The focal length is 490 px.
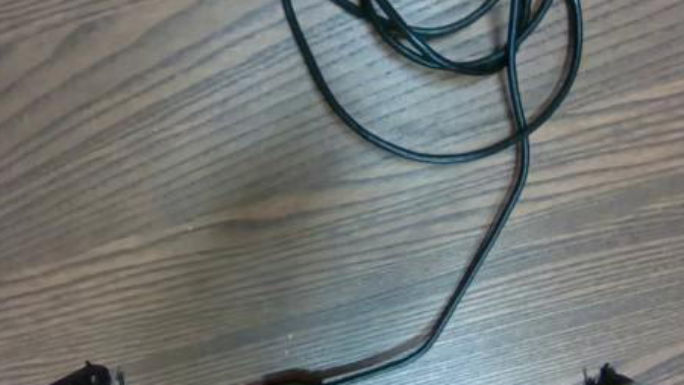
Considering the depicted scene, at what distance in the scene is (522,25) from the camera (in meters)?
0.275

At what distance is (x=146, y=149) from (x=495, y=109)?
0.654ft

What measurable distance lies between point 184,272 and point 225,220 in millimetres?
40

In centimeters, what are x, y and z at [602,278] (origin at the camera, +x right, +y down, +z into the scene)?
(16.1, 5.3, 29.5)

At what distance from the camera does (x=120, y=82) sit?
279 mm

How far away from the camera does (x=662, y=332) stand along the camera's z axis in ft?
0.985

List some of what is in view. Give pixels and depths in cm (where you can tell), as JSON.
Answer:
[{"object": "tabletop", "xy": [100, 175], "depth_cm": 28.5}, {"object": "cables", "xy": [517, 175]}]

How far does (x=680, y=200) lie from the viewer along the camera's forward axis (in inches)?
11.39

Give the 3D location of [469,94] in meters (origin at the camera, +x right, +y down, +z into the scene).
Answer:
(0.072, -0.055, 0.281)

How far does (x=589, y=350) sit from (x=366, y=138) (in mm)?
195

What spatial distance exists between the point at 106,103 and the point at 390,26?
16.3cm

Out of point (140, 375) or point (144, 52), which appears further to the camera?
point (140, 375)

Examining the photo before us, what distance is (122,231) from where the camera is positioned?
28.9 centimetres

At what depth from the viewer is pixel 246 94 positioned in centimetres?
28.0

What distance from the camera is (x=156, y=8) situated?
0.900ft

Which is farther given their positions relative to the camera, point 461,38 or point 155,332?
point 155,332

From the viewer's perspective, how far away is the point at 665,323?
0.299 metres
